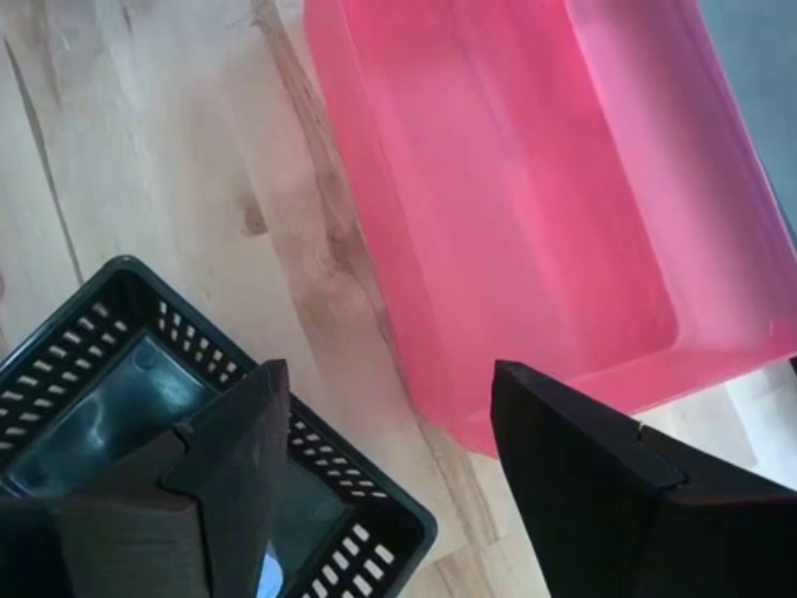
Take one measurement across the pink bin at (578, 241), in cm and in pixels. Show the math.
Real size ≈ 19.1 cm
Edges: (366, 236), (744, 128)
Size in the image = √((744 − 366)² + (236 − 128)²) = 393 px
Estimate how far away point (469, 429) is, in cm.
20.6
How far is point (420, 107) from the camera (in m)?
0.29
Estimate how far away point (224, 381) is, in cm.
22.3
